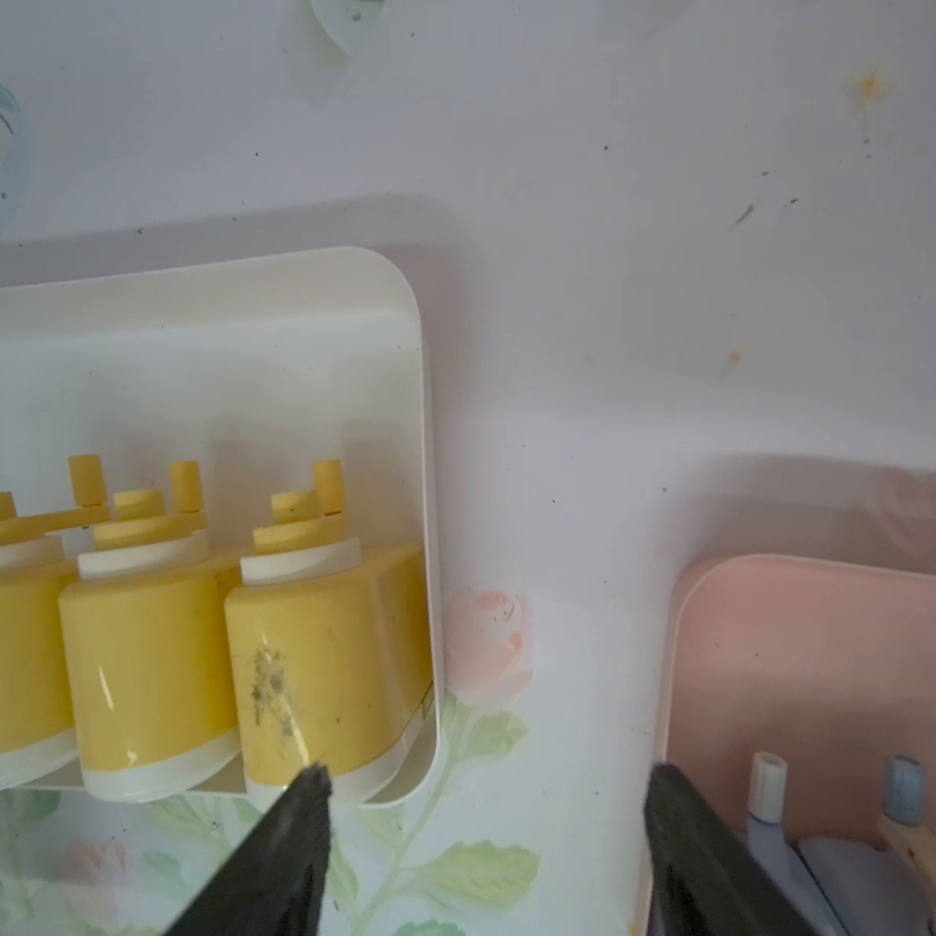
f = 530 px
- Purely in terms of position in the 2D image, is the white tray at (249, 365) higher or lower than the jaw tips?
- higher
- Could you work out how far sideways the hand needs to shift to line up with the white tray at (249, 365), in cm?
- left by 10.7 centimeters
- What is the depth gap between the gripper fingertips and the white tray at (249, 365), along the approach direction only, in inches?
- 6.5 inches
